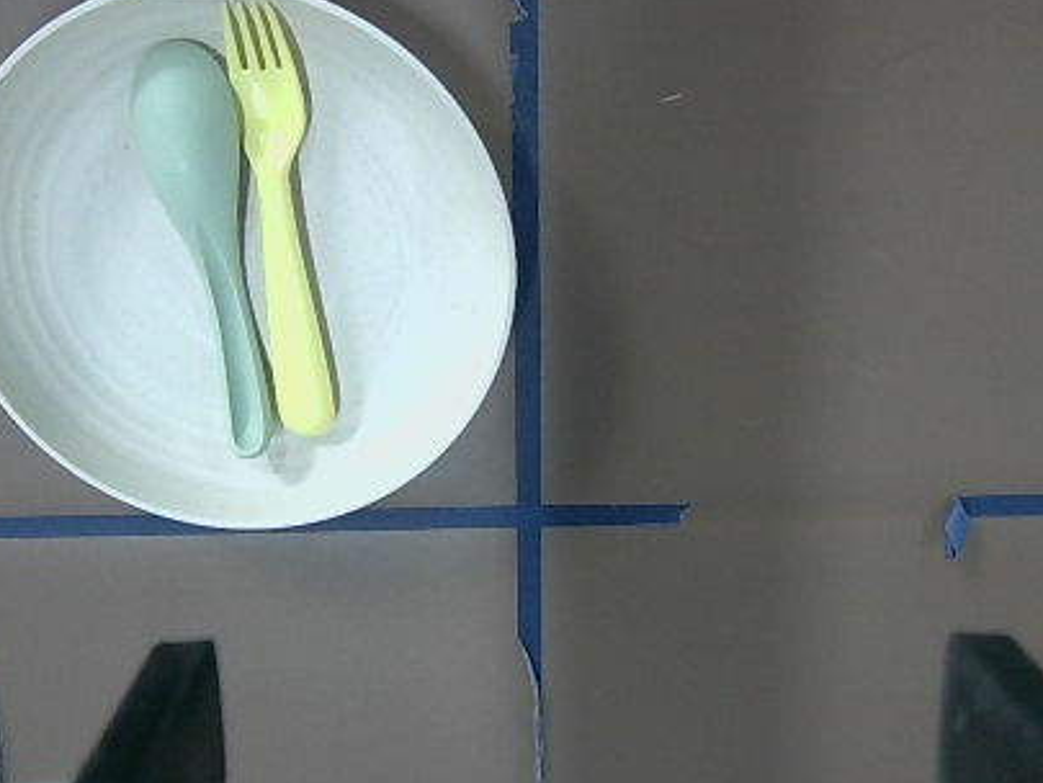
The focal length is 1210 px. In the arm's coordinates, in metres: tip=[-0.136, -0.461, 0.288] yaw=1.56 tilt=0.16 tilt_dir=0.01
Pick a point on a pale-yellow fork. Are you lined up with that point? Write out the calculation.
Pale-yellow fork: pixel (281, 222)
Where the gripper would land: (537, 188)
Error right in the image ≈ -0.091 m
Error up in the image ≈ -0.008 m
Image right, in the arm's axes = (cos(yaw), sin(yaw)) = (cos(1.56), sin(1.56)) = (0.011, 1.000)
Image up, in the arm's axes = (-sin(yaw), cos(yaw)) = (-1.000, 0.011)
Move = error right × image right + error up × image up = -0.091 × (0.011, 1.000) + (-0.008) × (-1.000, 0.011) = (0.007, -0.091) m
Target = tip + move = (-0.136, -0.461) + (0.007, -0.091) = (-0.129, -0.552) m
Length of the move = √(0.007² + (-0.091)²) = 0.091 m
Lined up (within 0.02 m)? 0.091 ≥ 0.02, so no
